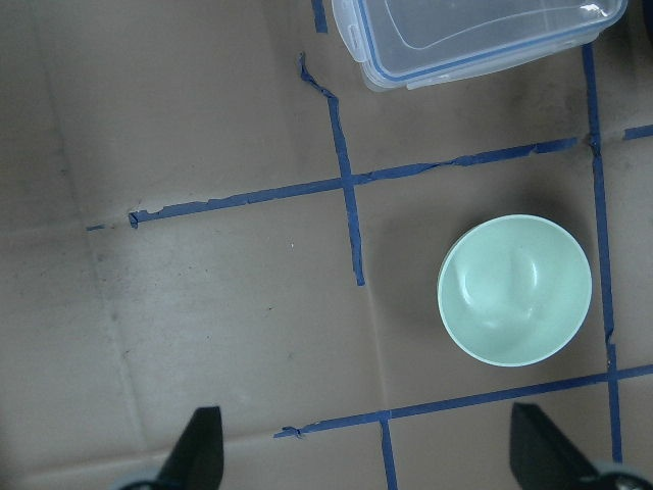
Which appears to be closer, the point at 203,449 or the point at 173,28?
the point at 203,449

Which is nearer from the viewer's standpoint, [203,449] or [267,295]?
[203,449]

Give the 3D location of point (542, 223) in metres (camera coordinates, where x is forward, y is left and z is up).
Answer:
(0.405, -0.180, 0.016)

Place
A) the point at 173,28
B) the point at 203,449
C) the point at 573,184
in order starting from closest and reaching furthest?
the point at 203,449
the point at 173,28
the point at 573,184

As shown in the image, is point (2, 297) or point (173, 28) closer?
point (173, 28)

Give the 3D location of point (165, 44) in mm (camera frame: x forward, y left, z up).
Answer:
(422, 150, 177)

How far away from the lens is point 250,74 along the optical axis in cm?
42.8

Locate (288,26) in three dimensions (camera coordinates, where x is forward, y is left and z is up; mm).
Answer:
(423, 40, 194)

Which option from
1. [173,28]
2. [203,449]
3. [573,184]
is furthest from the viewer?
[573,184]

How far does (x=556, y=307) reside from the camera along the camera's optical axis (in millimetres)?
438

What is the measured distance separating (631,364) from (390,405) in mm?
250

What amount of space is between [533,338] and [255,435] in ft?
0.947

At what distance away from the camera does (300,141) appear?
1.437 feet

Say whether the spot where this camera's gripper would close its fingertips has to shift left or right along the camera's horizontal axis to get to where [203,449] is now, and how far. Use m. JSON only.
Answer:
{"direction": "left", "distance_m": 0.045}

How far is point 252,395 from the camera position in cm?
47.3

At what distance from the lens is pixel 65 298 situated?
0.453 meters

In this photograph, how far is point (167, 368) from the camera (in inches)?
18.36

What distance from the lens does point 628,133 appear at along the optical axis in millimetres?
445

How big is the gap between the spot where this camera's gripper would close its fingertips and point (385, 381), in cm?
32.8

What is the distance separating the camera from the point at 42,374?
1.523 feet

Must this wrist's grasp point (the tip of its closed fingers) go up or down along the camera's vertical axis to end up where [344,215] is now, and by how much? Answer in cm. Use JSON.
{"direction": "up", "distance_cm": 8.5}

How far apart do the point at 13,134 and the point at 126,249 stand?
14.4 centimetres

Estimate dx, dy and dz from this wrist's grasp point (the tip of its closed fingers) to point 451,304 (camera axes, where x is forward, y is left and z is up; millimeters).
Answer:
(279, -100, 1)

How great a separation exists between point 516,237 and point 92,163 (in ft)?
1.316

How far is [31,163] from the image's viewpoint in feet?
1.423

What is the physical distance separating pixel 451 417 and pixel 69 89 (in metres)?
0.483

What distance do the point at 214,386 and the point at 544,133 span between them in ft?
1.320
